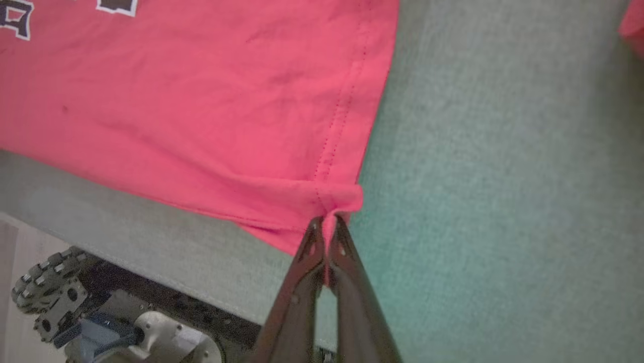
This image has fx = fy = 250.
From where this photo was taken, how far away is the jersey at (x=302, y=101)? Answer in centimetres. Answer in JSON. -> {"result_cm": 14}
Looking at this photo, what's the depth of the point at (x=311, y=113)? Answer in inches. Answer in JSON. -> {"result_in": 5}
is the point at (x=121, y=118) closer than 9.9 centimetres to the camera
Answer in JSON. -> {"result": false}
